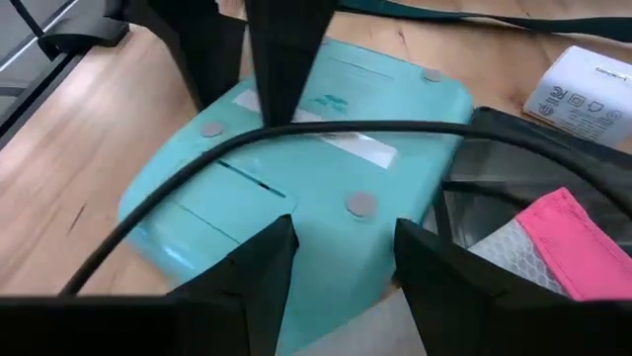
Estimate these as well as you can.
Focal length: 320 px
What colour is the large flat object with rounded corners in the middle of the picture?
Turquoise

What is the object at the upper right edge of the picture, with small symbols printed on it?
It is a white label or tag with printed symbols.

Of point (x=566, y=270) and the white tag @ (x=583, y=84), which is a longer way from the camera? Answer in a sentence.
Of point (x=566, y=270) and the white tag @ (x=583, y=84), the one sitting further away is the white tag @ (x=583, y=84).

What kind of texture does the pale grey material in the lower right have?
A mesh or honeycomb-like texture

